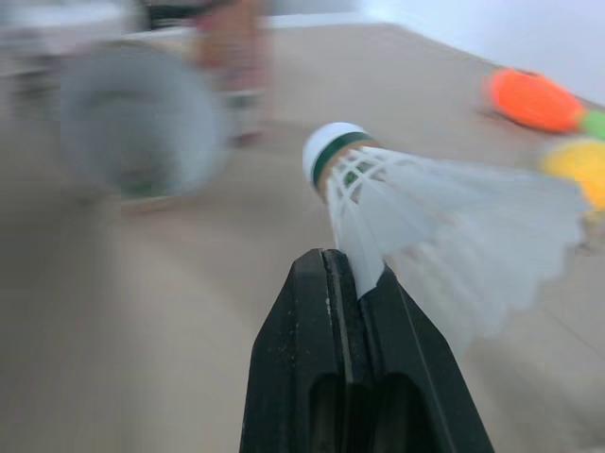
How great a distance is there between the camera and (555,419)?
0.164m

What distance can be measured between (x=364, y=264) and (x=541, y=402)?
154 mm

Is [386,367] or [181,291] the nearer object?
[386,367]

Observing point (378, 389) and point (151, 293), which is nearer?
point (378, 389)

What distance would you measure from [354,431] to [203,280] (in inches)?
6.76

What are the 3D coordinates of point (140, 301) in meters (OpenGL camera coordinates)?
(-0.091, -0.041, -0.205)

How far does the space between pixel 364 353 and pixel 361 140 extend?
0.262 ft

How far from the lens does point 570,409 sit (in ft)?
0.551

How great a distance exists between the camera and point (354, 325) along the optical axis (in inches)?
2.56

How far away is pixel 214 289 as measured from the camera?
214 mm

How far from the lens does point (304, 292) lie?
0.069m

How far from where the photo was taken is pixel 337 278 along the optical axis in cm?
7.4

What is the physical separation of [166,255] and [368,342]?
198 millimetres

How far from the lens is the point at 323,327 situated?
6.2 cm

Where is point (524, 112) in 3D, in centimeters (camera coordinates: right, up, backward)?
(24.3, 12.7, -40.8)

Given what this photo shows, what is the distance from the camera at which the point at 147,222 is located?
10.14 inches

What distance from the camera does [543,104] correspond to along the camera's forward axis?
0.400 metres

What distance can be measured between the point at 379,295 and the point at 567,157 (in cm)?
29.4

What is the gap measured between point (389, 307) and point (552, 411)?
0.513ft

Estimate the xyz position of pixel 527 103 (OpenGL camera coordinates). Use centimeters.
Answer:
(24.6, 13.7, -40.7)
